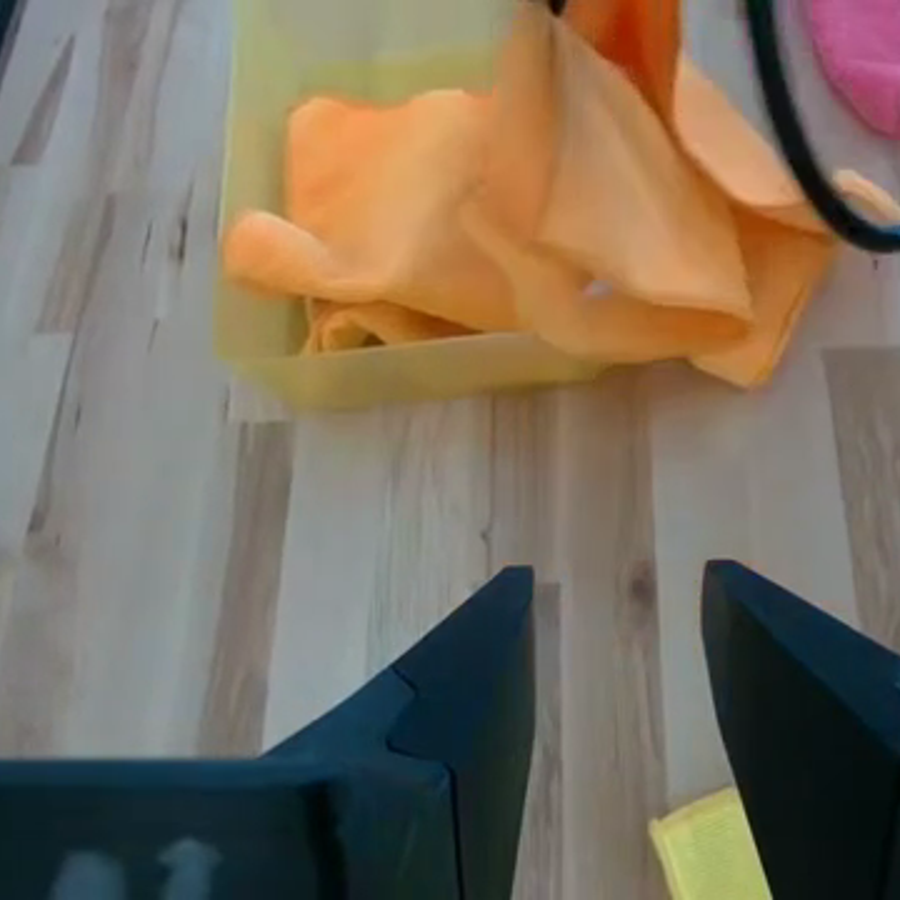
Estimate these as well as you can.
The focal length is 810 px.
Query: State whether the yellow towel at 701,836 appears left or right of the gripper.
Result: Right
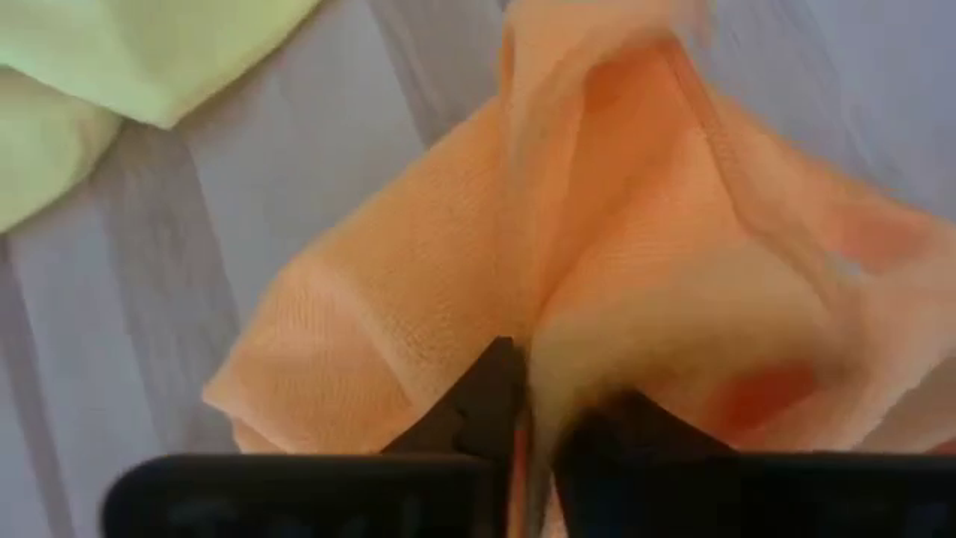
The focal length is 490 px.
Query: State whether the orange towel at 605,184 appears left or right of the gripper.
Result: Right
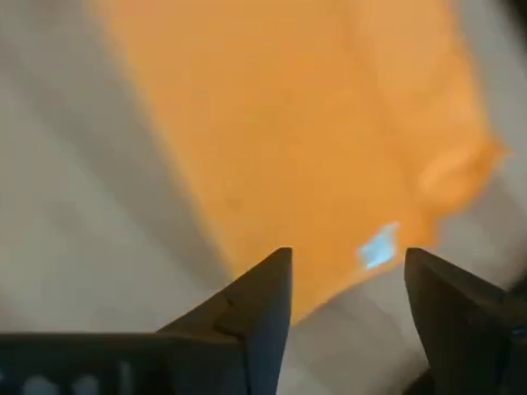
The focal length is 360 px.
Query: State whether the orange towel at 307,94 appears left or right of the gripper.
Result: Left
